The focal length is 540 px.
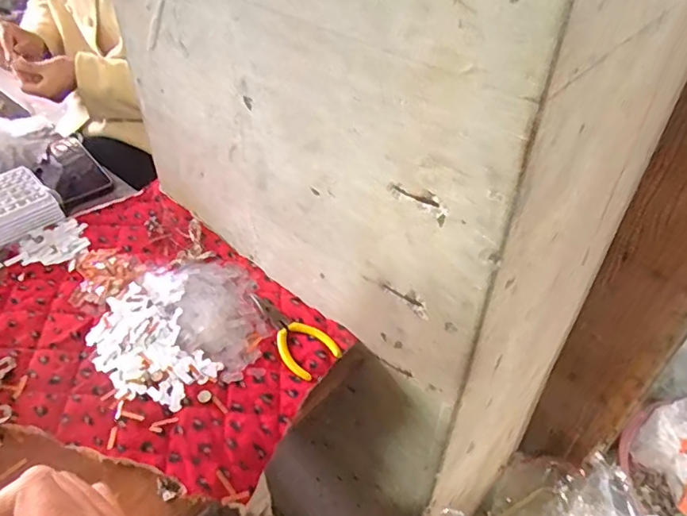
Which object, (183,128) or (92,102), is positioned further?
(92,102)

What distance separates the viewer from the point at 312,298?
582 millimetres

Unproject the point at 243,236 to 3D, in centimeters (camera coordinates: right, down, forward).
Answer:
(-11.2, -2.5, 60.3)

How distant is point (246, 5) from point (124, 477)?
1.298 feet

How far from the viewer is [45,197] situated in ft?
2.188

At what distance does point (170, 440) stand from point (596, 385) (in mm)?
832

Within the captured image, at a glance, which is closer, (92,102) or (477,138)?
(477,138)

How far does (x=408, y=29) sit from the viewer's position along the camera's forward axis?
322mm

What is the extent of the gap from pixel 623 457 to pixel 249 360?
1049 mm

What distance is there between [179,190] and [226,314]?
0.197m

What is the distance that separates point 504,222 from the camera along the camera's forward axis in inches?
13.74

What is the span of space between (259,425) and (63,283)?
0.300m

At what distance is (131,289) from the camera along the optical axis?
1.924 ft

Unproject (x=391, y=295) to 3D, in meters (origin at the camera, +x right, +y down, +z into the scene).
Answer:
(0.043, 0.033, 0.477)

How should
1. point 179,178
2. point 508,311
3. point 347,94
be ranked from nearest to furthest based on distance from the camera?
point 347,94 < point 508,311 < point 179,178

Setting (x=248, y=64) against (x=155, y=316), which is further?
(x=155, y=316)

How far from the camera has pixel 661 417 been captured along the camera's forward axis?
3.879 feet

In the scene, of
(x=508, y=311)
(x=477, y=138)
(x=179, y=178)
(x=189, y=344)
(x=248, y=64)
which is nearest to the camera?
(x=477, y=138)

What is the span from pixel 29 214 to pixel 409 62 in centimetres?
54.2

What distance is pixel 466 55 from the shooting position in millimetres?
305

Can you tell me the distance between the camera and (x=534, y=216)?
0.392m

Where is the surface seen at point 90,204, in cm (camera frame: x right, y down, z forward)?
(-33.2, -7.0, 70.6)

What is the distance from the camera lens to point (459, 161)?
1.140ft
